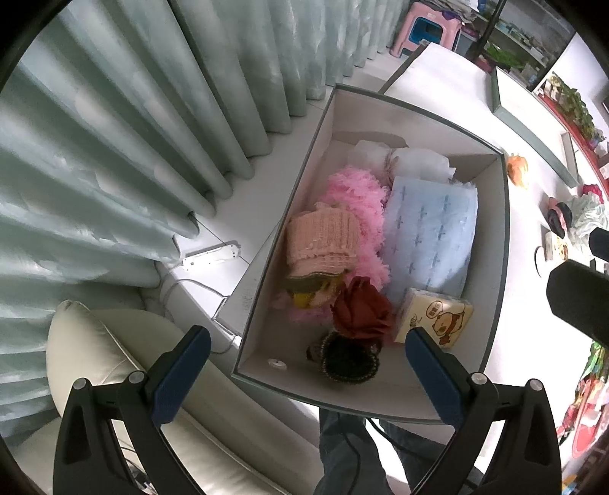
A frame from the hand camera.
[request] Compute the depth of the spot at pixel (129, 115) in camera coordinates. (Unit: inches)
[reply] I'd estimate 13.0 inches.
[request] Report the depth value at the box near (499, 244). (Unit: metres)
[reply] It's about 0.170 metres away.
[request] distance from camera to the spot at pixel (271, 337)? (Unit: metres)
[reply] Somewhere near 0.231 metres.
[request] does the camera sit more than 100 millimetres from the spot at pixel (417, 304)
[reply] Yes
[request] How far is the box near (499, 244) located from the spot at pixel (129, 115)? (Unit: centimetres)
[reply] Close to 66.4 centimetres.
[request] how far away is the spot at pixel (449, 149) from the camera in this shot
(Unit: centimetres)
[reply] Roughly 21.6 centimetres.
